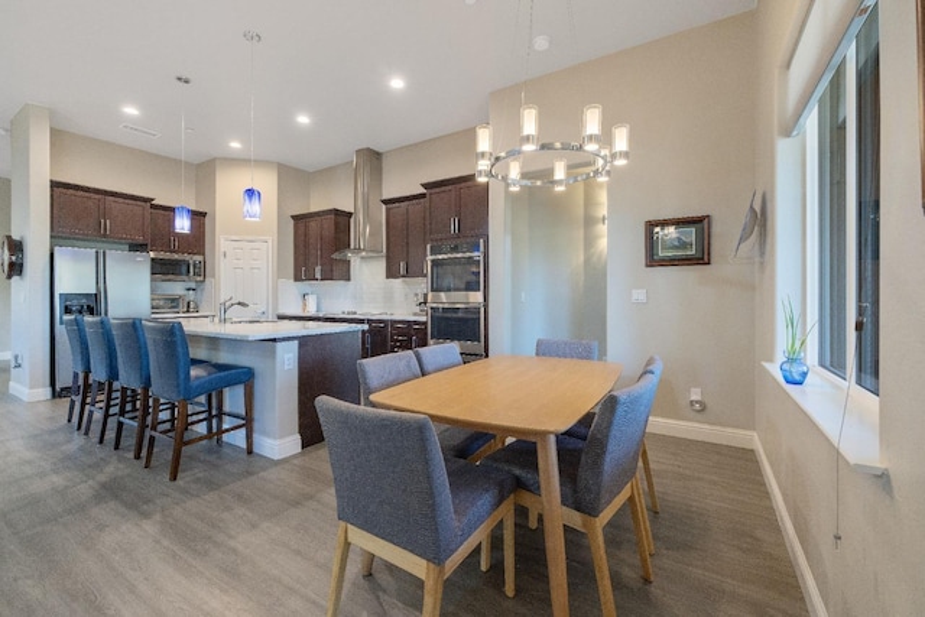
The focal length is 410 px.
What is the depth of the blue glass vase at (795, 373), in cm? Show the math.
Opposite edges: (779, 369), (808, 369)
Actual span ≈ 13.5 cm
Apparent span = 808 - 779 = 29 px
Distance = focal length × actual span / apparent span = 410 × 13.5 / 29 = 190.9 cm
